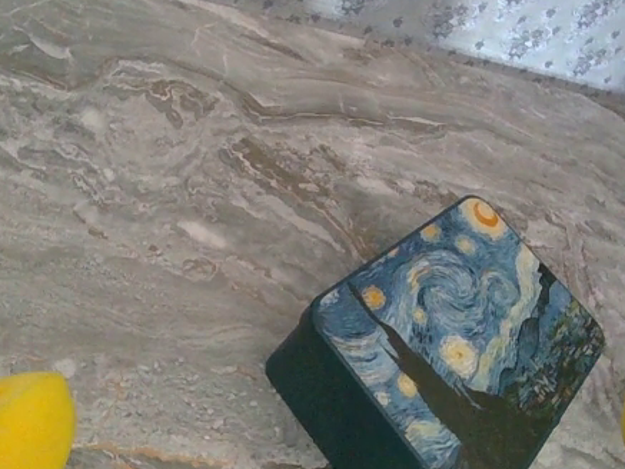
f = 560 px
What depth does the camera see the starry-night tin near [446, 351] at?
29.5 cm
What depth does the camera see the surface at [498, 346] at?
31.0 cm
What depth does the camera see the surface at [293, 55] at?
50.2 cm
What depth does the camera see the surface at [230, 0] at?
51.7 cm
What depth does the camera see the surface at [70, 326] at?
30.1 cm
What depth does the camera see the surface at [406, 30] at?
59.4 cm
